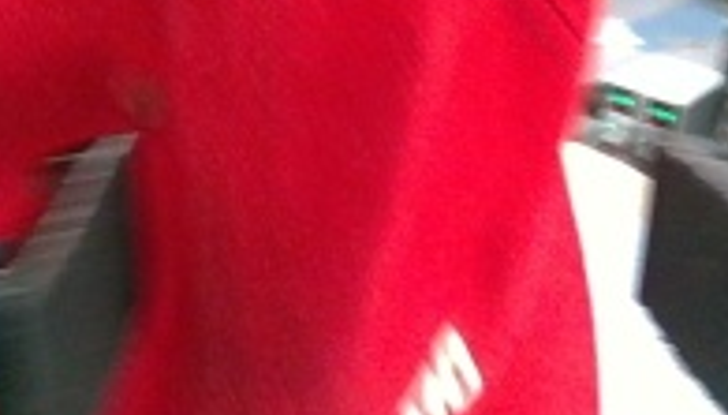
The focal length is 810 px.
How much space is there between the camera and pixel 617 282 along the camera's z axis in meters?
0.440

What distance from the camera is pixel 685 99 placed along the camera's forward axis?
1.660 meters

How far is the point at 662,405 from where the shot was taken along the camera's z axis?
369mm

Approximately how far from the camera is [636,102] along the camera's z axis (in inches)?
67.87

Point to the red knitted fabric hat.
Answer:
(259, 84)
